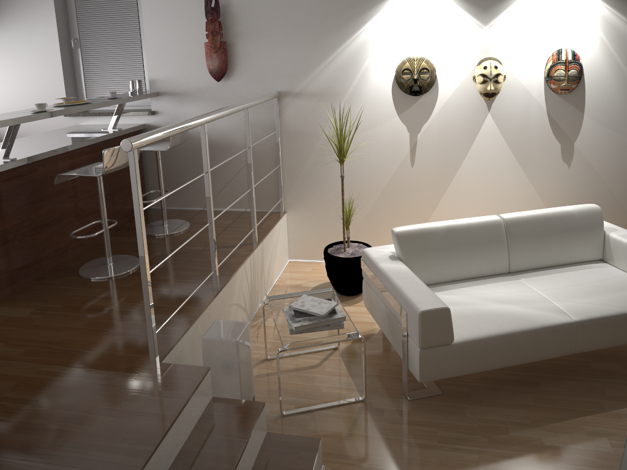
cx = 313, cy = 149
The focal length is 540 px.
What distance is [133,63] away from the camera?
486cm

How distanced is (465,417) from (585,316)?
0.84 metres

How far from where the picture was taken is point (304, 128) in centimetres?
450

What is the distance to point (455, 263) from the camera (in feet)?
10.8

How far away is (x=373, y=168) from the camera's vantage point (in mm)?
4442

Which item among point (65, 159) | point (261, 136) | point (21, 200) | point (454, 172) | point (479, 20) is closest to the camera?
point (21, 200)

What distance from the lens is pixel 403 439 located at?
8.35 ft

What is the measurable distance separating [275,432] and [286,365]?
2.54ft

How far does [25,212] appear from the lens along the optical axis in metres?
3.39

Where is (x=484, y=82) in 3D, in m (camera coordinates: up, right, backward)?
(0.50, 1.28, -4.02)

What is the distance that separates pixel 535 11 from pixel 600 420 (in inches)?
107

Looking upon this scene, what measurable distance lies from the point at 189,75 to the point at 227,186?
40.3 inches

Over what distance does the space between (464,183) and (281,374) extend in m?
2.12

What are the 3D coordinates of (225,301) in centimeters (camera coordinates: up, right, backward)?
(-93, -54, -327)

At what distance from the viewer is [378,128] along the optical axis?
4.37 meters

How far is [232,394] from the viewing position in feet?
8.65

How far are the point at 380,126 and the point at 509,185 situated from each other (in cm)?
112

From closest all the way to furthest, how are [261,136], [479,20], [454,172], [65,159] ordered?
[65,159] → [479,20] → [454,172] → [261,136]

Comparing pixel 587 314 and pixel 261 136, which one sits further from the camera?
pixel 261 136

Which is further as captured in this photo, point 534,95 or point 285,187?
point 285,187

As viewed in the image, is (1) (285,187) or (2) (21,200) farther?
(1) (285,187)

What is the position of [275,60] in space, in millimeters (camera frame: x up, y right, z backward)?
(737, -317, -4436)

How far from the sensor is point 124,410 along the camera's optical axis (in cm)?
214
